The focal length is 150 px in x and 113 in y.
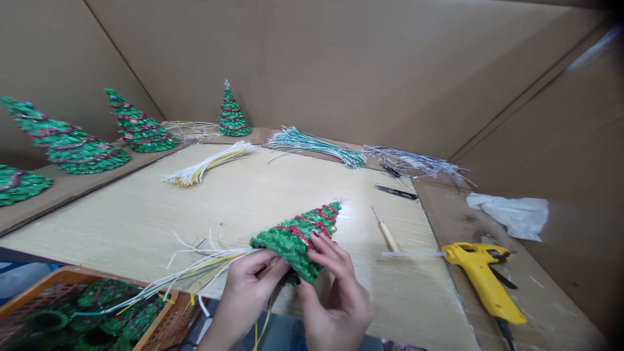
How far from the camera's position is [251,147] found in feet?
1.41

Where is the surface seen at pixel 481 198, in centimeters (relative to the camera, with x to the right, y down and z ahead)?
(41.3, 7.0, 36.8)

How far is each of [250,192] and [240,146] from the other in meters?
0.20

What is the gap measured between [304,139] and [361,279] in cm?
49.9

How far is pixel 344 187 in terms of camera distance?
38.9 centimetres

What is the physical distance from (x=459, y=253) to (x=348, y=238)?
6.67 inches

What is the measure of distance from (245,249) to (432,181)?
51.7 cm

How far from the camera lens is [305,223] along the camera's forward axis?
0.693 feet

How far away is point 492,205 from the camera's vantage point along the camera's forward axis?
0.35 metres

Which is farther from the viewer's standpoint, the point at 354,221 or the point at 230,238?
the point at 354,221

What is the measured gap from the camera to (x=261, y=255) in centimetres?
17.0

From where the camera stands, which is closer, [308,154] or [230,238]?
[230,238]

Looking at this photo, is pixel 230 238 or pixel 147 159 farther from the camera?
pixel 147 159

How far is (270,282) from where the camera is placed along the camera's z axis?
0.524 ft

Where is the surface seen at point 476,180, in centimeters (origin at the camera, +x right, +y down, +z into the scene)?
(208.5, 6.7, 191.6)

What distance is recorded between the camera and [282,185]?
0.37 meters

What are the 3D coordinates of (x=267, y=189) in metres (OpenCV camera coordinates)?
(-0.100, 0.038, 0.353)

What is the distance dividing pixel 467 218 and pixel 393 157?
29.3 centimetres

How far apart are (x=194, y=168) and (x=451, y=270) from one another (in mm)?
550

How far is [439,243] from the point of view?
284 millimetres

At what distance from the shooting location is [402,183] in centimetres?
42.4

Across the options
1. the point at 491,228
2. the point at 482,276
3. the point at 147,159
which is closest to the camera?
the point at 482,276

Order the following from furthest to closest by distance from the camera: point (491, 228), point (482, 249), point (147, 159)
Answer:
point (147, 159) → point (491, 228) → point (482, 249)
